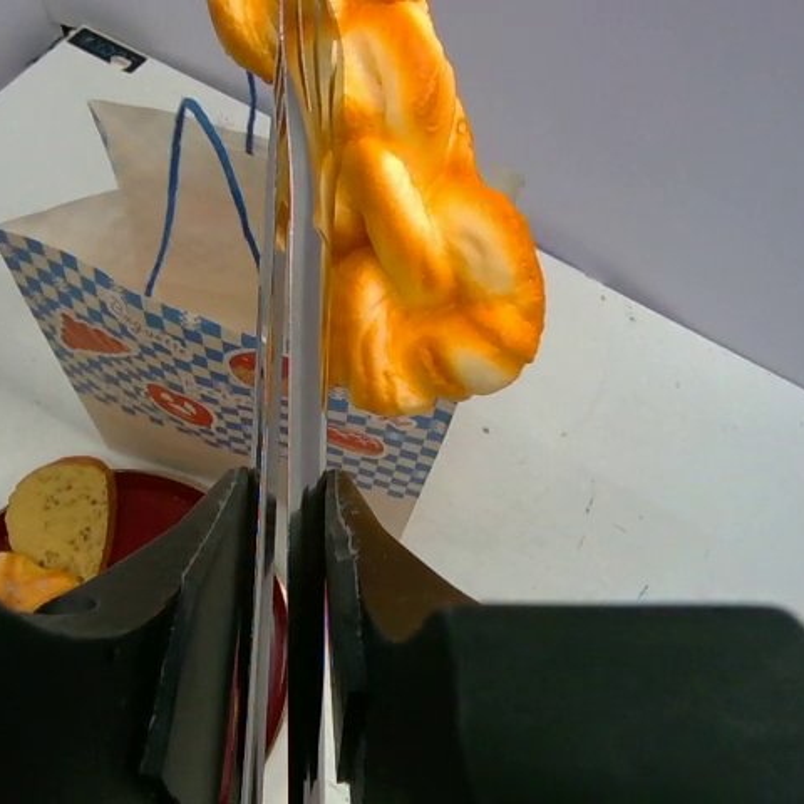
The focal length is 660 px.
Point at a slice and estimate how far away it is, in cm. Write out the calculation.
Location: (64, 506)
Edges: (5, 519), (114, 519)
Size in the image = 114 − 5 = 109 px
Physical size ≈ 9.0 cm
Depth = focal length × physical size ÷ size in the image = 660 × 9.0 ÷ 109 = 54.5 cm
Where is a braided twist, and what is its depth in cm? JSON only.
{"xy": [436, 288], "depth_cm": 18.5}
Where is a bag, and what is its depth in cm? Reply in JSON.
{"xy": [134, 275], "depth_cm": 35.3}
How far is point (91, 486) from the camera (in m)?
0.54
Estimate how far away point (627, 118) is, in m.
0.55
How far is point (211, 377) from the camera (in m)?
0.39
